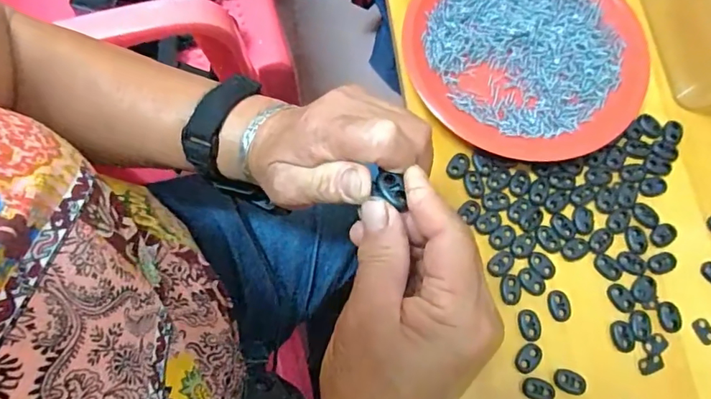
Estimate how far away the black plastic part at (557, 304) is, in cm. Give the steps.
Edges: (559, 290), (559, 321)
True size ≈ 2.3 cm
Apparent size = 321 - 290 = 31 px
Focal length ≈ 490 px
Distance = focal length × true size / apparent size = 490 × 2.3 / 31 = 36.4 cm
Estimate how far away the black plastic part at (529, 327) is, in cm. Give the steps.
Edges: (529, 309), (529, 341)
True size ≈ 2.3 cm
Apparent size = 341 - 309 = 32 px
Distance = focal length × true size / apparent size = 490 × 2.3 / 32 = 35.2 cm
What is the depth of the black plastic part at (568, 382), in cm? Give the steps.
Edges: (553, 375), (586, 388)
True size ≈ 2.5 cm
Apparent size = √((586 - 553)² + (388 - 375)²) = 35 px
Distance = focal length × true size / apparent size = 490 × 2.5 / 35 = 35.0 cm
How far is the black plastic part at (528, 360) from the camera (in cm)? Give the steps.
Edges: (537, 345), (518, 370)
True size ≈ 2.2 cm
Apparent size = √((537 - 518)² + (370 - 345)²) = 31 px
Distance = focal length × true size / apparent size = 490 × 2.2 / 31 = 34.8 cm
